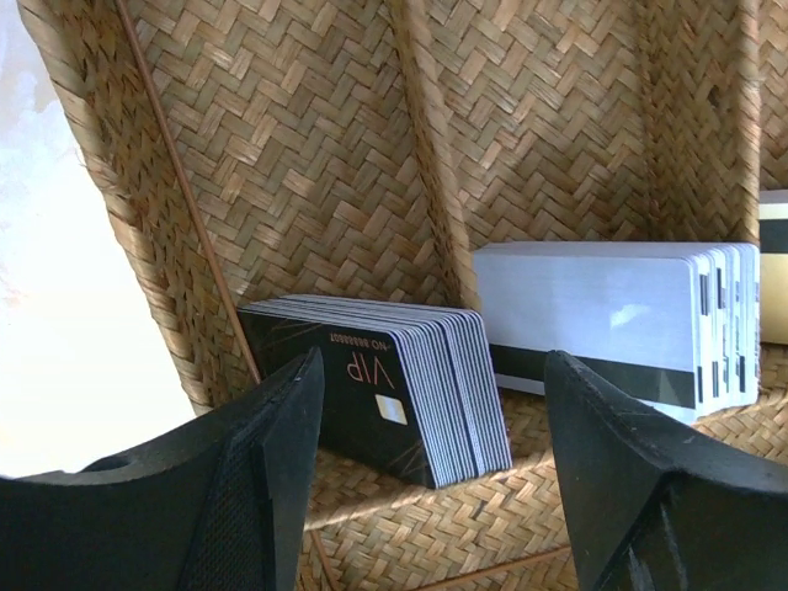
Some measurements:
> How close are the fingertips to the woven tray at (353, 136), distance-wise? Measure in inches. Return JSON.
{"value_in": 3.5}
